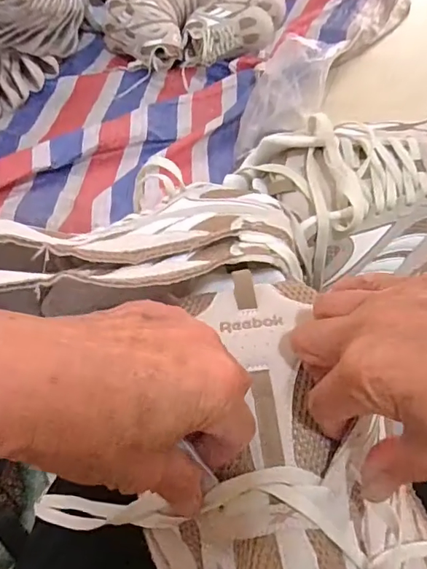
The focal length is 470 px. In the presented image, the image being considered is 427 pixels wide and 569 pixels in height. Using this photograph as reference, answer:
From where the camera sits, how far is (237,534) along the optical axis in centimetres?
22.1

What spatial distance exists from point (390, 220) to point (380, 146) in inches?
2.40

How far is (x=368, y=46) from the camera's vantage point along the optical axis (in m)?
1.446

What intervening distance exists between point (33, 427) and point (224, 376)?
0.071 m

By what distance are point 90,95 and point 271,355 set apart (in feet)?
4.159

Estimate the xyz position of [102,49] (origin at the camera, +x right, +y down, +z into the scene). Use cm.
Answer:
(-33.3, -70.1, 139.5)

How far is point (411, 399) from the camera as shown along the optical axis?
0.171m

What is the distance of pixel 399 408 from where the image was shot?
0.175 meters

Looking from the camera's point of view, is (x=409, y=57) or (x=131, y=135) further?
(x=409, y=57)

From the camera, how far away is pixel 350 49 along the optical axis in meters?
1.426

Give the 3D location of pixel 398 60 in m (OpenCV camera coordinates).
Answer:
(0.544, -0.657, 1.402)

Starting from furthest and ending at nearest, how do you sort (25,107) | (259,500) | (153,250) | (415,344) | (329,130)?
(25,107) → (329,130) → (153,250) → (259,500) → (415,344)

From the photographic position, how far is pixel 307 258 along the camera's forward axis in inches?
14.38

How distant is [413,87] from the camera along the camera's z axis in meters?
1.284

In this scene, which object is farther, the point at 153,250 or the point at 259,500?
the point at 153,250

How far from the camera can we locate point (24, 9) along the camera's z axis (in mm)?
1104

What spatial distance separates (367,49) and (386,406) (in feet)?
5.004

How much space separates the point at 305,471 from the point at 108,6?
149.7 centimetres

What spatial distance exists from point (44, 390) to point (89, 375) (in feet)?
0.051

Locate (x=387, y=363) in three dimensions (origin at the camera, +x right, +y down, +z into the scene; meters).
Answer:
(0.064, 0.029, 0.176)

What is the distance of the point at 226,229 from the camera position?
11.67 inches

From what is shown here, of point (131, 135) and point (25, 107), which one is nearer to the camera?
point (131, 135)

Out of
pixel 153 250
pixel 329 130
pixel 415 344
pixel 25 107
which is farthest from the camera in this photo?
pixel 25 107
